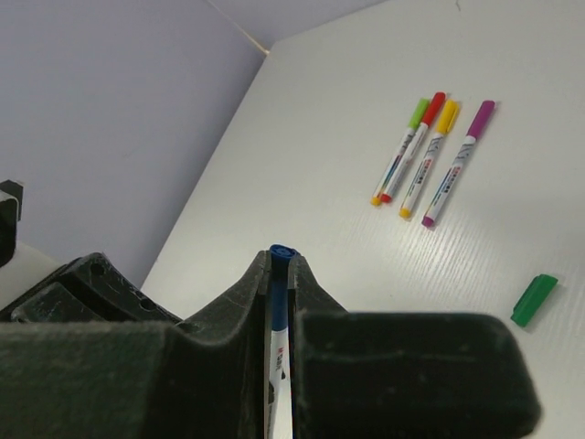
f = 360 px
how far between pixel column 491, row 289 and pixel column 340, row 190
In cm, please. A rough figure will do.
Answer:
22 centimeters
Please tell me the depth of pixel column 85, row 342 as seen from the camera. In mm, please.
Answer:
Approximately 32 millimeters.
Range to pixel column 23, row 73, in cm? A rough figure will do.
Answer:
The camera is 62 centimeters from pixel column 23, row 73.
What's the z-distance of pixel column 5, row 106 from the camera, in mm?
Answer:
Roughly 615 millimeters from the viewpoint.
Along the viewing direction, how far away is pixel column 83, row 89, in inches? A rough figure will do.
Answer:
Estimated at 27 inches.
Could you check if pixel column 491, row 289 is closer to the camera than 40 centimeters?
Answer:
yes
